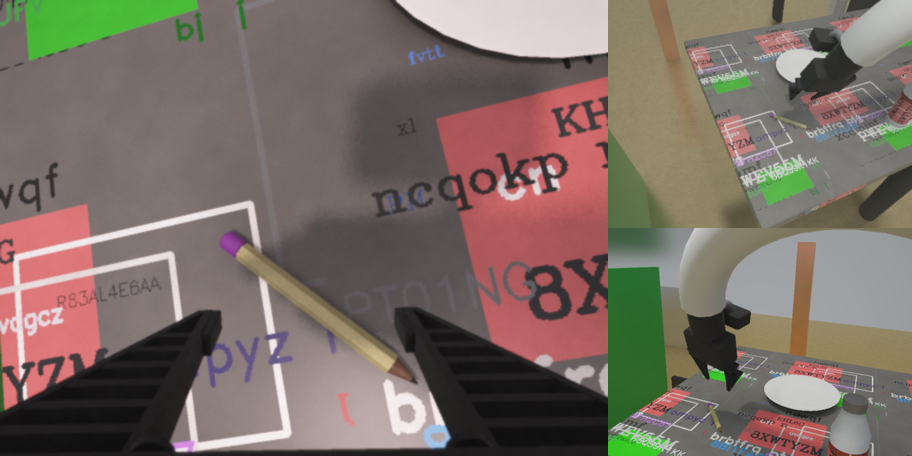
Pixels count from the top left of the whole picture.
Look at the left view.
<question>Need depth of the pencil at (315, 306) from the camera. Give it in meters.</question>
<answer>~0.199 m</answer>
<question>Need depth of the spot at (41, 240) from the camera. Give it in meters.</question>
<answer>~0.240 m</answer>
<question>Need depth of the spot at (275, 285) from the camera. Give it in meters.</question>
<answer>~0.205 m</answer>
<question>Need depth of the spot at (407, 398) from the camera. Give it in meters.</question>
<answer>~0.194 m</answer>
<question>Need depth of the spot at (334, 217) from the camera. Give it in meters.</question>
<answer>~0.212 m</answer>
<question>Need depth of the spot at (180, 185) from the camera. Give it in meters.</question>
<answer>~0.230 m</answer>
<question>Using depth, how far is the spot at (504, 294) from the pencil at (315, 306)? Give it in meters.</question>
<answer>~0.078 m</answer>
<question>Distance, the spot at (180, 185) to the spot at (407, 398)? Give it in meters.</question>
<answer>~0.142 m</answer>
